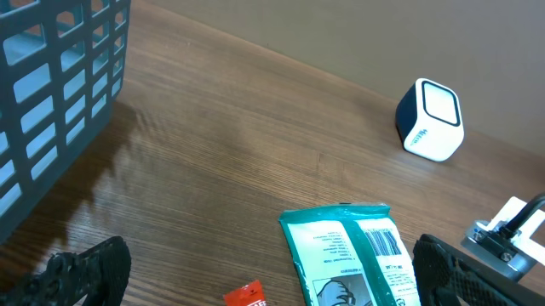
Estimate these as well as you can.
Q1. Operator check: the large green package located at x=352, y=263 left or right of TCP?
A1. Right

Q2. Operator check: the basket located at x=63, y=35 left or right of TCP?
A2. Left

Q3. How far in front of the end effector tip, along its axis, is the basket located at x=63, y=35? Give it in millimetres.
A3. About 101 millimetres

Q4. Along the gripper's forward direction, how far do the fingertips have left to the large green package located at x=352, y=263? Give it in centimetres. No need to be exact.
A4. About 13 centimetres

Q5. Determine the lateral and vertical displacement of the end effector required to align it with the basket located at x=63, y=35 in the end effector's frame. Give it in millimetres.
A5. Left by 121 millimetres / up by 64 millimetres

